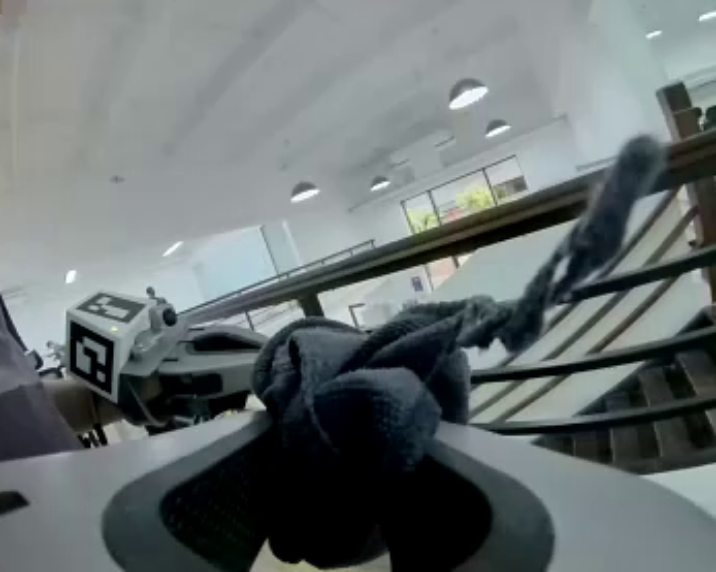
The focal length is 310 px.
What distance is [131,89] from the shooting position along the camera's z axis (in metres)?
2.486

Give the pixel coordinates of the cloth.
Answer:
(345, 418)

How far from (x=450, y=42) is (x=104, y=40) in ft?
13.941

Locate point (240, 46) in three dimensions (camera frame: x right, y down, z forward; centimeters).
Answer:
(-123.8, -256.8, 267.7)

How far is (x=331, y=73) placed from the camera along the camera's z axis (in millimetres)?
3593

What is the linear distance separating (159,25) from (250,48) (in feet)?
3.341

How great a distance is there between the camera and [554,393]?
2007 millimetres

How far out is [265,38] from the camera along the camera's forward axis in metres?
2.707

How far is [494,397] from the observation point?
91.25 inches

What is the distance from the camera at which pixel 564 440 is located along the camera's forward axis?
5.766 feet

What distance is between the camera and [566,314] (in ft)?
6.115

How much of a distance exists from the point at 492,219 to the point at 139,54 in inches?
139.05

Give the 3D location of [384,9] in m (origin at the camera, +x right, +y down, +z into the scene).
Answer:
(0.353, -3.160, 2.832)

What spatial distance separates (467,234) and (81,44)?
3.531 metres

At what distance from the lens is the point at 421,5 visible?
2.885m
